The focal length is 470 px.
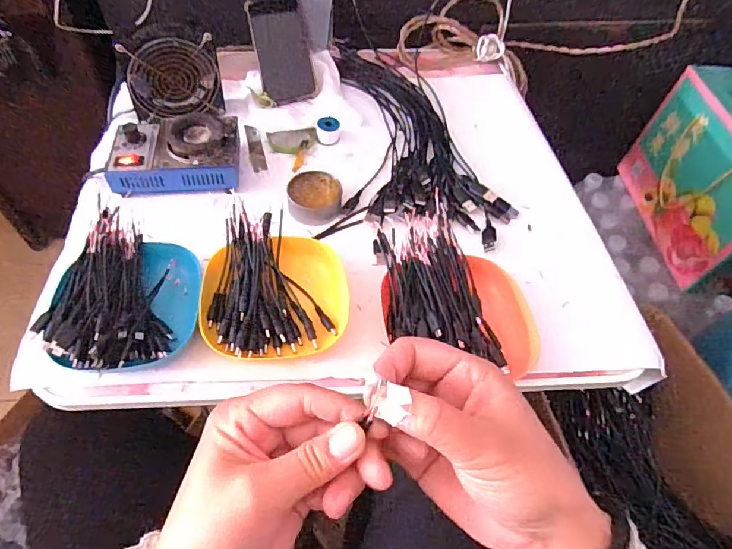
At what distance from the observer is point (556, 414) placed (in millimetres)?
644

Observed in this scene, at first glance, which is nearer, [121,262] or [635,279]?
[121,262]

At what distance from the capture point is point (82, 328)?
387 mm

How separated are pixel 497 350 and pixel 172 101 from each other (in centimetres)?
50.2

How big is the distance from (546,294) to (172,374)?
1.240 feet

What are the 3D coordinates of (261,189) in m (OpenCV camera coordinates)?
(-0.127, -0.102, 0.551)

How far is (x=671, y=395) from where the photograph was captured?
0.770m

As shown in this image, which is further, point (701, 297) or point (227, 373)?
point (701, 297)

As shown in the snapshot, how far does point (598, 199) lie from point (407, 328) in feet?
2.517

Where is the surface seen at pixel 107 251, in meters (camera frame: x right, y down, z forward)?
(-0.255, -0.023, 0.436)

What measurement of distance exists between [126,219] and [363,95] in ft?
1.238

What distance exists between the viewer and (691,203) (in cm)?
86.4

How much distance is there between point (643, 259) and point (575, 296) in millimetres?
523

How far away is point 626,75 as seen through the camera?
3.097ft

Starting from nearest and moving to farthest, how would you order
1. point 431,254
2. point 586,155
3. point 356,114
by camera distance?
point 431,254
point 356,114
point 586,155

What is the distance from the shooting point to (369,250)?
1.695ft

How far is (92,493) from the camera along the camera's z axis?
529mm

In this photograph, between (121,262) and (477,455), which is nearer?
(477,455)

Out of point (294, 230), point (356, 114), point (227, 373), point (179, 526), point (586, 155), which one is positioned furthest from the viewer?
point (586, 155)

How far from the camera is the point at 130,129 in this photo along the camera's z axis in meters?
0.520

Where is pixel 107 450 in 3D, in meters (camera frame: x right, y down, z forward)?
(-0.322, 0.220, 0.549)

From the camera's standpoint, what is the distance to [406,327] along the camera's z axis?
42.8cm

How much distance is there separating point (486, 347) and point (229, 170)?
34.0 centimetres
